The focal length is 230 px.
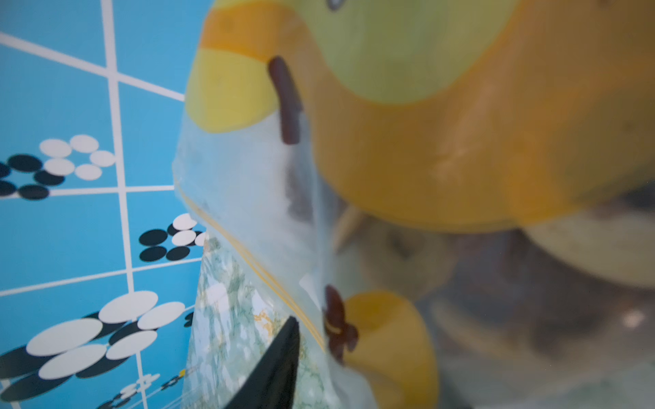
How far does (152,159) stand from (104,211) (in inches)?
2.56

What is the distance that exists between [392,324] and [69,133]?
0.260m

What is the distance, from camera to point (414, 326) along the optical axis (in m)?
0.068

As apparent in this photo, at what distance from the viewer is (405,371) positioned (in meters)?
0.082

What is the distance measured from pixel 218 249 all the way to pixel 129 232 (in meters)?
0.089

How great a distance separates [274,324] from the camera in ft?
0.610

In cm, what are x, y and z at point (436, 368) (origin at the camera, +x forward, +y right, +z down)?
(6.6, 2.8, 4.6)

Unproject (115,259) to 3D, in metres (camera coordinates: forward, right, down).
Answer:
(0.248, -0.246, 0.060)

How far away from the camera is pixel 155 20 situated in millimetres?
170

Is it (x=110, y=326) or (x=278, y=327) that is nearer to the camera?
(x=278, y=327)

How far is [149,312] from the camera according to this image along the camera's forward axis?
322 millimetres

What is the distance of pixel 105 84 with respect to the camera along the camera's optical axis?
17.2 centimetres

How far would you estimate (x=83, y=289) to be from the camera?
0.245m

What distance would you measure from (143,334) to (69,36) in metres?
0.360

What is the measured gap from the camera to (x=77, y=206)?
0.669ft

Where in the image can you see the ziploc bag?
[248, 198]

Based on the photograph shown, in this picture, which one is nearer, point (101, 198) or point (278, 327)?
point (278, 327)
